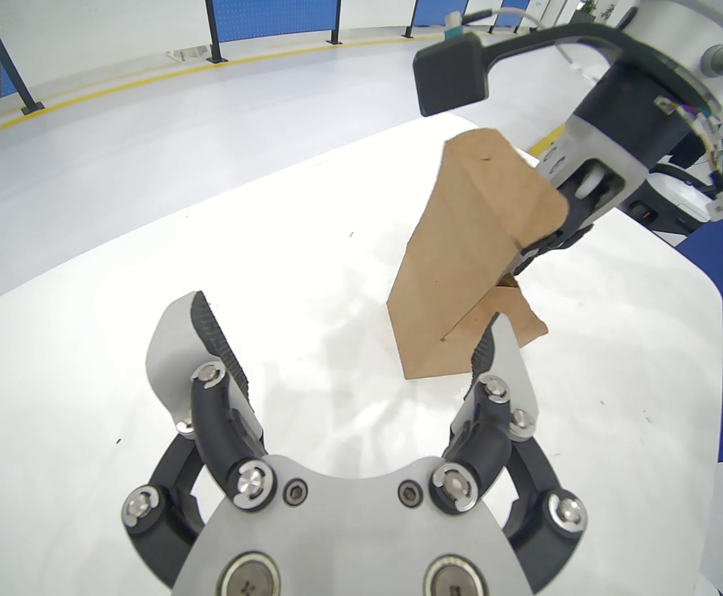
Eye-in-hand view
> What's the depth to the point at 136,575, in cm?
14
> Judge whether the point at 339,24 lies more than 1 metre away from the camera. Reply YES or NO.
YES.
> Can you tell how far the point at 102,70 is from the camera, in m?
1.77
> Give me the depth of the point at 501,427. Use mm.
72
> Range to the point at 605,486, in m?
0.20
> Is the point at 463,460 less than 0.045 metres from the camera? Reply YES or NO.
NO.
